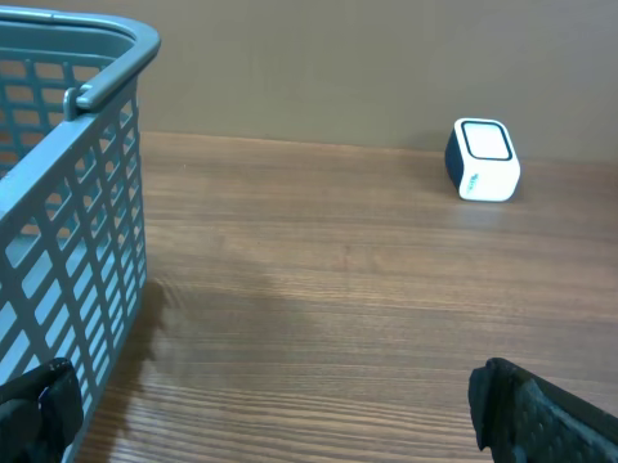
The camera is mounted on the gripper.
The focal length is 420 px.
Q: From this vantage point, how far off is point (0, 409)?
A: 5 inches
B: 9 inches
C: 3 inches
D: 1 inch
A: C: 3 inches
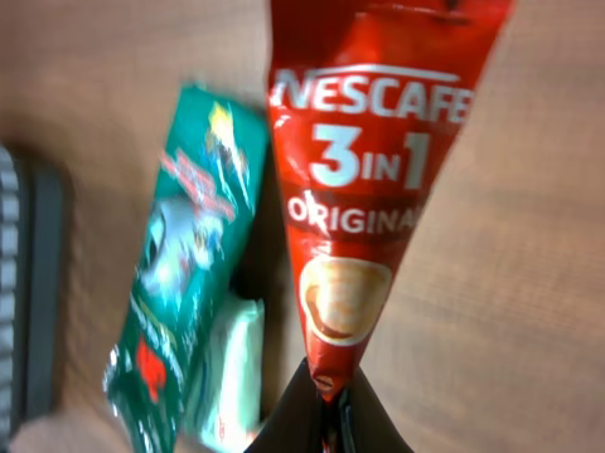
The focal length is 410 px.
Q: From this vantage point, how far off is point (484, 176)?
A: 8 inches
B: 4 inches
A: A: 8 inches
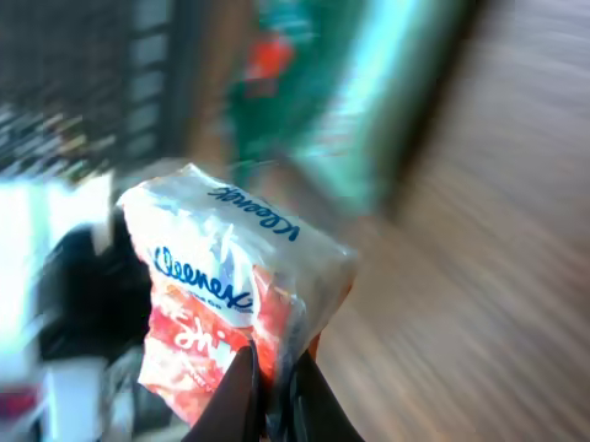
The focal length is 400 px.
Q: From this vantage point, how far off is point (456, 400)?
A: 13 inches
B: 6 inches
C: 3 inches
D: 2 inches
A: B: 6 inches
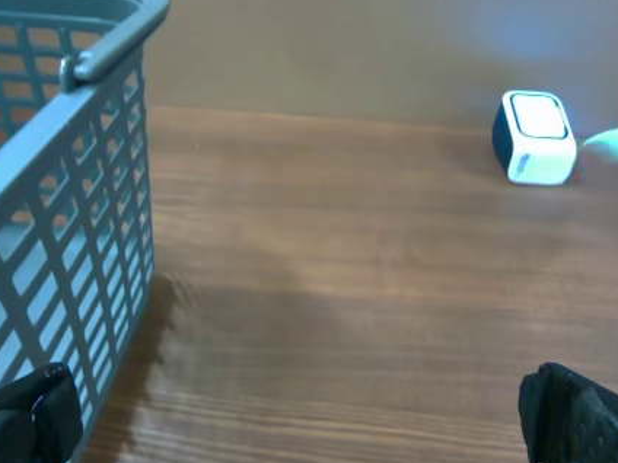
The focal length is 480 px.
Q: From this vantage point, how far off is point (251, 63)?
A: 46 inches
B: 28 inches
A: B: 28 inches
